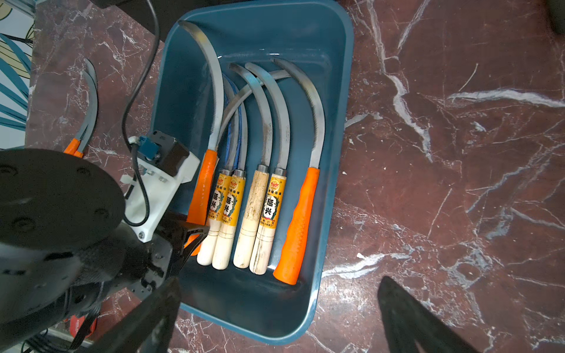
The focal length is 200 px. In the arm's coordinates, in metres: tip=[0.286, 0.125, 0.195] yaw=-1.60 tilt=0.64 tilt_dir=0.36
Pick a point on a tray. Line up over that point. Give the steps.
Tray: at (290, 39)
Spot straight below the gripper: (314, 231)
Error right in the image ≈ -0.026 m
Error up in the image ≈ 0.242 m
Image right, in the arm's axes = (cos(yaw), sin(yaw)) = (cos(-1.60), sin(-1.60)) = (-0.029, -1.000)
Image up, in the arm's axes = (-sin(yaw), cos(yaw)) = (1.000, -0.029)
Move = error right × image right + error up × image up = -0.026 × (-0.029, -1.000) + 0.242 × (1.000, -0.029) = (0.243, 0.019) m
Goal = tip + move = (0.286, 0.125) + (0.243, 0.019) = (0.529, 0.144) m
Distance to move = √(0.243² + 0.019²) = 0.244 m
Already lined up (within 0.02 m)? 0.244 ≥ 0.02, so no
